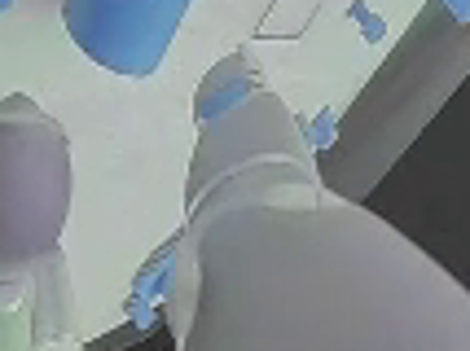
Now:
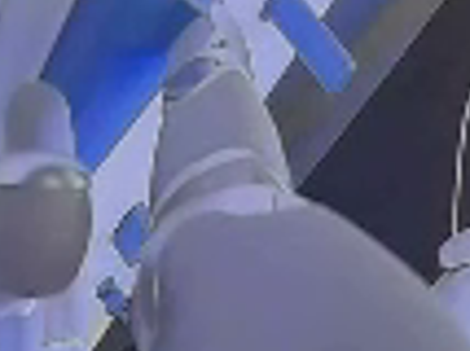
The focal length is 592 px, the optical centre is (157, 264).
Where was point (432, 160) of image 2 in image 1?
out of view
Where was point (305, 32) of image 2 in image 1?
out of view
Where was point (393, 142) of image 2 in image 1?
out of view
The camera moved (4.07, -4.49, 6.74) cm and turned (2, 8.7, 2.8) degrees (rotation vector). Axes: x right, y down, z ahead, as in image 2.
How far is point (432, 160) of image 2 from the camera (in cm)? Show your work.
Match in image 1: out of view, so can't triangulate
Depth ~ 69.4 cm
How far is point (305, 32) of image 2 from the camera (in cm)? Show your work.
Match in image 1: out of view, so can't triangulate
Depth ~ 23.2 cm
